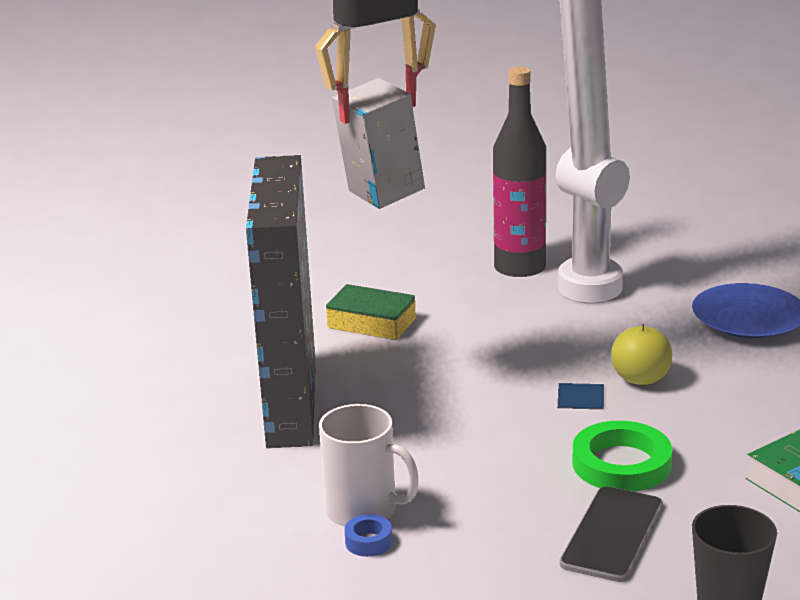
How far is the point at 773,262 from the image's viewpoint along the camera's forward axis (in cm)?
226.6

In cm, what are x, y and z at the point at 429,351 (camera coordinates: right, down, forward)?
(3.9, 6.9, 207.1)

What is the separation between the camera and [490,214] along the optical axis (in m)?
2.45

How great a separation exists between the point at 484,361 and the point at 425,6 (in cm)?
158.1

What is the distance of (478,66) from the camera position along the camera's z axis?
3076mm

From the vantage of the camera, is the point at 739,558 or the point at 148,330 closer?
the point at 739,558

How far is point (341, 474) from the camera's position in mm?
1696

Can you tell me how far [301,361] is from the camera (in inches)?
71.68

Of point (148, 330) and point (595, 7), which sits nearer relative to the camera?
point (595, 7)

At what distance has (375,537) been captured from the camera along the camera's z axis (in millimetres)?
1677

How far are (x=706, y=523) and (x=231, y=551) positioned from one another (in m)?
0.51

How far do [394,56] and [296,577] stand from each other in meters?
1.70

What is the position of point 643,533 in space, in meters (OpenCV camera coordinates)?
(0.263, 0.252, 1.683)

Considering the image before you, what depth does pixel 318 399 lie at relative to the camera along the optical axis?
197.2 cm

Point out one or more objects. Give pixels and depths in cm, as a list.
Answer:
- phone (611, 534): 168.4 cm
- box (282, 300): 178.3 cm

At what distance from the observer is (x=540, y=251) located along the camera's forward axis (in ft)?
7.38

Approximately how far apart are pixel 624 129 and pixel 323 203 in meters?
0.59
